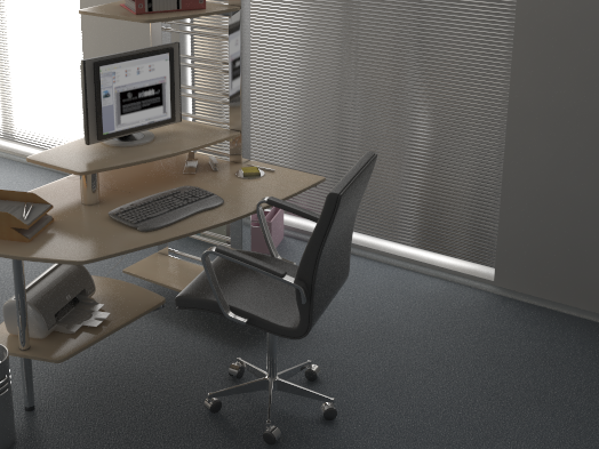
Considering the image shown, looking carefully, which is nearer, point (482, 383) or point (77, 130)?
point (482, 383)

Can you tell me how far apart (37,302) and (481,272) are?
2333 millimetres

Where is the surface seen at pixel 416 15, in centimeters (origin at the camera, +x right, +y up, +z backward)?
(58, 104, -503)

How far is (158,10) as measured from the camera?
4279 mm

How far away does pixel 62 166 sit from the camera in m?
4.19

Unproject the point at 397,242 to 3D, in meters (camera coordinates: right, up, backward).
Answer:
(0.52, -0.09, -5.52)

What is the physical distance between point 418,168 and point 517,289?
78cm

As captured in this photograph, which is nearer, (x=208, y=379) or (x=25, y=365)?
(x=25, y=365)

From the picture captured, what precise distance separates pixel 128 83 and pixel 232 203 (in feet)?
2.32

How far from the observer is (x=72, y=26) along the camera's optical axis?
6.51m

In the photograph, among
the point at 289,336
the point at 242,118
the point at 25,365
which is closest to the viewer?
the point at 289,336

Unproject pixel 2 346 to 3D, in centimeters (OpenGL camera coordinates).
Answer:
(-113, -47, -384)

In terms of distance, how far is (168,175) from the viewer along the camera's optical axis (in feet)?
15.0

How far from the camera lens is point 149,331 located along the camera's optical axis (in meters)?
4.73

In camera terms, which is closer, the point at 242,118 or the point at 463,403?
the point at 463,403

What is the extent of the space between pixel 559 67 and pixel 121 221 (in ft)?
6.91

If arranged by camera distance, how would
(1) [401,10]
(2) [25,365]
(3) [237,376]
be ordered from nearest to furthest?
1. (2) [25,365]
2. (3) [237,376]
3. (1) [401,10]

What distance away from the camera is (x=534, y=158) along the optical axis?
4.86m

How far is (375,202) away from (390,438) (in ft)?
5.83

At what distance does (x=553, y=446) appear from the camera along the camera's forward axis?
4.00 metres

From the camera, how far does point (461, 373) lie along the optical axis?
14.7 ft

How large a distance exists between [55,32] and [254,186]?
2.66 meters

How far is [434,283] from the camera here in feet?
17.3
